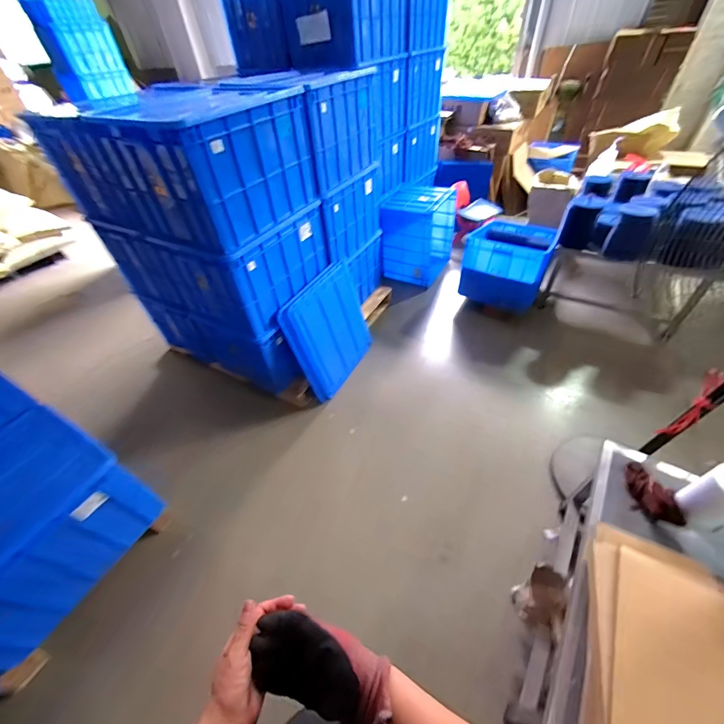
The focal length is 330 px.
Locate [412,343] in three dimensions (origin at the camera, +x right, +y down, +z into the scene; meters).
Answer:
(0.326, -0.118, 2.131)

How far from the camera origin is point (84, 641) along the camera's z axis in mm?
1219

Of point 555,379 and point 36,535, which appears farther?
point 555,379

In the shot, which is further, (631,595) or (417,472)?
(417,472)

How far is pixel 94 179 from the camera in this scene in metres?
1.283

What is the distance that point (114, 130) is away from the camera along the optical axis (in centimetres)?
106.0

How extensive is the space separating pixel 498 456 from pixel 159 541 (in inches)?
65.60

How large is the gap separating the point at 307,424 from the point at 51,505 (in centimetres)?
102.9

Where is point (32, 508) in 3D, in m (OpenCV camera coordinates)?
(-0.986, 0.437, 0.991)

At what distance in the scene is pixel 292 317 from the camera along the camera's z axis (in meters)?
1.564

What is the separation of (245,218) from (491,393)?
157.3 cm

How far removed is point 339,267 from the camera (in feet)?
5.765

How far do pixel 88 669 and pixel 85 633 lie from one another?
122 millimetres

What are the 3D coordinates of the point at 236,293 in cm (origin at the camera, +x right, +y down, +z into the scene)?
(-50.3, -27.6, 132.9)

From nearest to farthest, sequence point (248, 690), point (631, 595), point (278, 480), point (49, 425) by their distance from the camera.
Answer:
point (248, 690) → point (631, 595) → point (49, 425) → point (278, 480)

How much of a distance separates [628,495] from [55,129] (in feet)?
7.196

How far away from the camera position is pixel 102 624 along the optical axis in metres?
1.259

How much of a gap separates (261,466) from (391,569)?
0.916 metres

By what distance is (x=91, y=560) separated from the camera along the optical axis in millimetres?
1118

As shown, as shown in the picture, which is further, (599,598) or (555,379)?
(555,379)

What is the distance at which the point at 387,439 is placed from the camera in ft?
6.299

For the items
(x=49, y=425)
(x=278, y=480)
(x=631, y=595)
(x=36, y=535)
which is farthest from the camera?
(x=278, y=480)

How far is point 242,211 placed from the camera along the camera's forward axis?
46.72 inches
